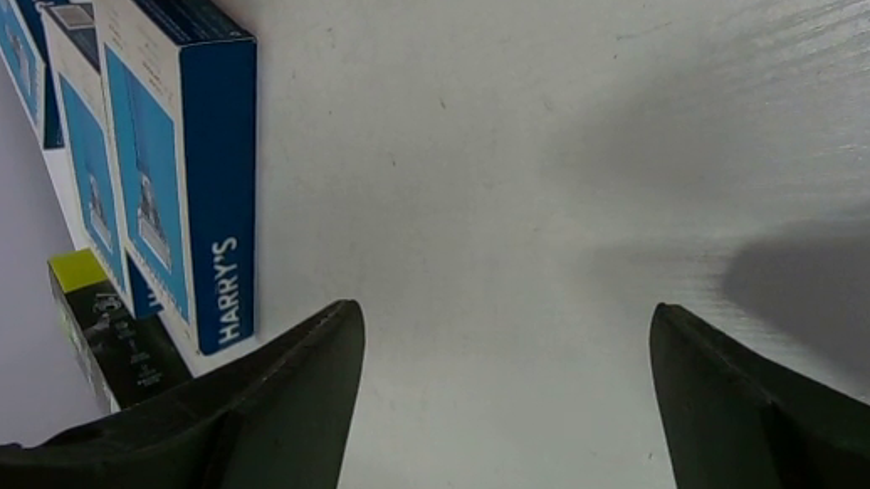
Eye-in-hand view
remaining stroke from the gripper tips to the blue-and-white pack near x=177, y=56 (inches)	5.7
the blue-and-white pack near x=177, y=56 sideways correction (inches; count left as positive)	5.2
